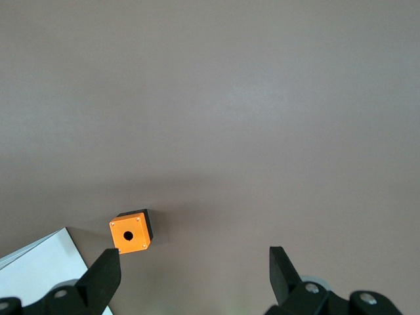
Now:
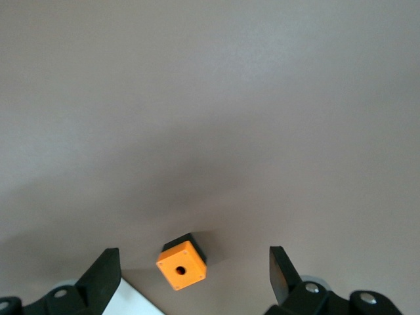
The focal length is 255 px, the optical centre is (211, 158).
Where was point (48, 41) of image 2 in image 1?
[88, 16]
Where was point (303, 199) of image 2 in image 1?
[249, 206]
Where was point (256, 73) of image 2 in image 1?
[240, 94]
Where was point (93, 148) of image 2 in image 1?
[90, 110]
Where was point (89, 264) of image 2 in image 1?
[43, 214]
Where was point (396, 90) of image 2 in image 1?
[337, 140]
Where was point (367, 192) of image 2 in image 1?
[300, 215]
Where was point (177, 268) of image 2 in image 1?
[126, 233]
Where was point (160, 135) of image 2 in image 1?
[150, 117]
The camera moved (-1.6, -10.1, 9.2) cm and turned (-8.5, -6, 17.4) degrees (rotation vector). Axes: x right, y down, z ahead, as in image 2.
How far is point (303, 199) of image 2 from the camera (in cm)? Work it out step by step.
Match in image 1: (249, 206)
Lens distortion: small
With the camera's turn undone = (249, 206) rotated by (8.5, 6, -17.4) degrees = (283, 151)
Disparity in y = 151 - 199 = -48 px
Pixels from centre = 151 - 158 = -7 px
Depth = (focal length * move down - pixels from centre * move ahead) / disparity = (255 * (-10.1) - (-7) * 9.2) / (-48) = (-2575.5 - (-64.4)) / (-48) = -2511.1 / (-48) = 52.3 cm
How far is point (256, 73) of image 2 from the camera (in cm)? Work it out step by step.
Match in image 1: (240, 94)
Lens distortion: small
With the camera's turn undone = (240, 94) rotated by (8.5, 6, -17.4) degrees = (241, 41)
Disparity in y = 41 - 73 = -32 px
Pixels from centre = 41 - 158 = -117 px
Depth = (focal length * move down - pixels from centre * move ahead) / disparity = (255 * (-10.1) - (-117) * 9.2) / (-32) = (-2575.5 - (-1076.4)) / (-32) = -1499.1 / (-32) = 46.8 cm
